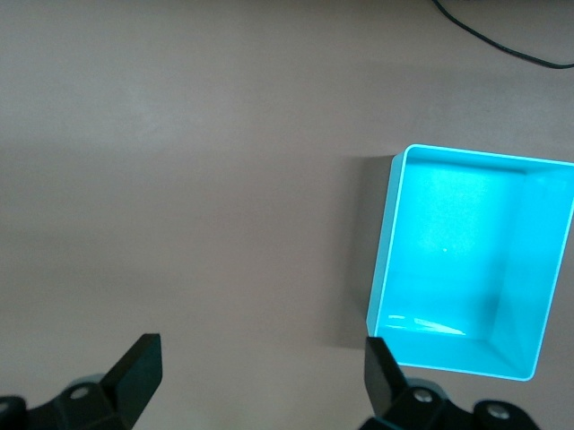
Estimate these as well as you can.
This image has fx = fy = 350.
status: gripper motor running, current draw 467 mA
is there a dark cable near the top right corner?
yes, a thin black one

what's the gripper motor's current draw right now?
the gripper motor is drawing 467 mA.

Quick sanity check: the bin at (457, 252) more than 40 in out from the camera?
no

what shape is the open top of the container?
rectangle with rounded corners

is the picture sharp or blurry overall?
sharp

